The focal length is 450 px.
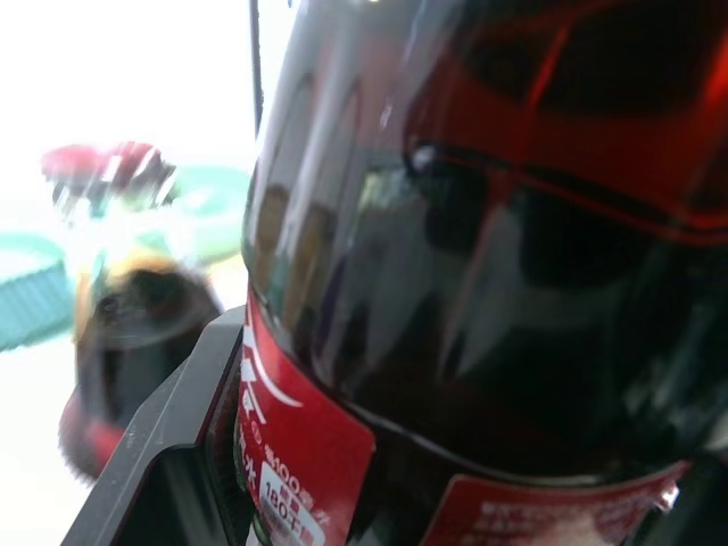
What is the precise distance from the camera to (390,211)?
0.156 ft

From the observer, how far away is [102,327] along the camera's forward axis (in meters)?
0.127

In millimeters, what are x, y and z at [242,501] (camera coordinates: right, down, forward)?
(-18, 33, 65)

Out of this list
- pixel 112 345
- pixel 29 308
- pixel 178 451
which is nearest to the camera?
pixel 178 451

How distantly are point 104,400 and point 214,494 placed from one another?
0.307 feet

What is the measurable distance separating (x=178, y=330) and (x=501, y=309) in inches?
4.49

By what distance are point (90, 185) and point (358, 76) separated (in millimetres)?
89

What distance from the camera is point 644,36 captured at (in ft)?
0.112

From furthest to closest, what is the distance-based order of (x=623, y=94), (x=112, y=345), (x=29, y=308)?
(x=29, y=308), (x=112, y=345), (x=623, y=94)

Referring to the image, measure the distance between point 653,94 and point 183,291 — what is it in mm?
127

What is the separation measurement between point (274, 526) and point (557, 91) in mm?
62

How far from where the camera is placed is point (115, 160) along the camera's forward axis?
0.355 feet

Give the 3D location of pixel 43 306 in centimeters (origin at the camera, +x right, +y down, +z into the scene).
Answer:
(-23.5, 2.4, 32.9)

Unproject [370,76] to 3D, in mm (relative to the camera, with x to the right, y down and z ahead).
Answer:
(1, -20, 46)

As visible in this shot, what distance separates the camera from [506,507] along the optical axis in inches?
2.10

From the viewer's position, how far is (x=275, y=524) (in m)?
0.061

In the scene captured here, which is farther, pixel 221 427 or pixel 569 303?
pixel 221 427

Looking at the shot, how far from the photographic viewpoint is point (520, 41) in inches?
1.47

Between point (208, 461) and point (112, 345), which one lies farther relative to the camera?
point (112, 345)

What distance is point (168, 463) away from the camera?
0.191 ft

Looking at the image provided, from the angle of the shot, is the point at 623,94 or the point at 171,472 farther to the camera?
the point at 171,472

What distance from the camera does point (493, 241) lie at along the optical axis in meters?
0.044
